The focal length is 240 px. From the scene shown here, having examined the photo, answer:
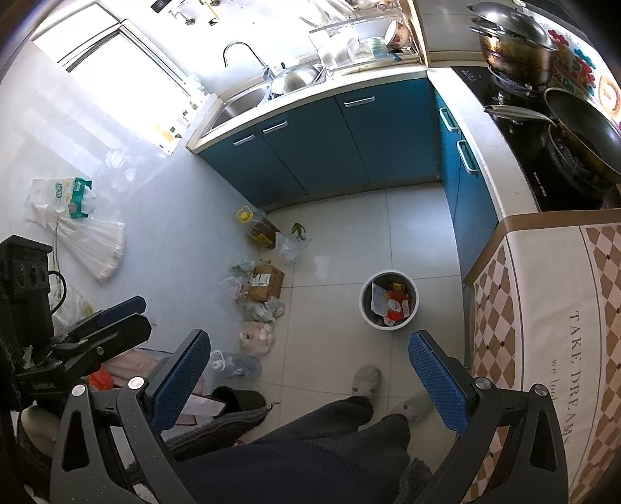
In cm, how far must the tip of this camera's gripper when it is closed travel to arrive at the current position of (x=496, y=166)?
56.1

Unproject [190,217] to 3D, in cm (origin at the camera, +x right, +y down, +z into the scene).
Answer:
(-60.0, -21.6, 111.4)

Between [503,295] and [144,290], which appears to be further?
[144,290]

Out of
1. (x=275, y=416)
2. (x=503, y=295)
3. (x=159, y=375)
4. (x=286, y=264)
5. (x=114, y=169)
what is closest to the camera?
(x=159, y=375)

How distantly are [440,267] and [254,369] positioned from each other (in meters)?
1.175

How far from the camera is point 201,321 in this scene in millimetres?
1115

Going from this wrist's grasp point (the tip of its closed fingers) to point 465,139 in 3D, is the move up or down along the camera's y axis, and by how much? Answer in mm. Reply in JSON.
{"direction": "up", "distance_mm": 370}

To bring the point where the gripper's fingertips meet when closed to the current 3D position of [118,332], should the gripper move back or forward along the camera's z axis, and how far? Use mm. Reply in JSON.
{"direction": "back", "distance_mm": 19}

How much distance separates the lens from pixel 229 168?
125.8 centimetres

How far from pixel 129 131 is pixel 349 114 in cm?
101.2

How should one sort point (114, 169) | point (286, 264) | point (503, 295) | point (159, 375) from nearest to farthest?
point (159, 375)
point (503, 295)
point (114, 169)
point (286, 264)

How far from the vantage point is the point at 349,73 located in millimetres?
767

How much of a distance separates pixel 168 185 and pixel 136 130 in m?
0.344

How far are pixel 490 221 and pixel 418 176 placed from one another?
86.1 centimetres

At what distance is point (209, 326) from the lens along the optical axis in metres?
1.161

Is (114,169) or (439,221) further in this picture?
(439,221)

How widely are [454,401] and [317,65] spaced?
51.83 inches

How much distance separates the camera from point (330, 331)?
3.992ft

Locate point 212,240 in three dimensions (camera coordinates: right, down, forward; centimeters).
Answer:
(-52.6, -10.4, 124.2)

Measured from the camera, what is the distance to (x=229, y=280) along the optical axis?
1.288 metres

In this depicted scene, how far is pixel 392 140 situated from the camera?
995mm

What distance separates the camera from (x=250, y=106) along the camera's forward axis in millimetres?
1052

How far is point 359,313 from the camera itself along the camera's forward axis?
46.82 inches

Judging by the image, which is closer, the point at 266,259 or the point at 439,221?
the point at 439,221

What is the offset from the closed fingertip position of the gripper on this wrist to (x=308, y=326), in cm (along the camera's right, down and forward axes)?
(-0.1, 32.6, 115.3)

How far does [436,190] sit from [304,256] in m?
0.906

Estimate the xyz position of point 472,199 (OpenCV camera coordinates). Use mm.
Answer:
(507, -188, 601)
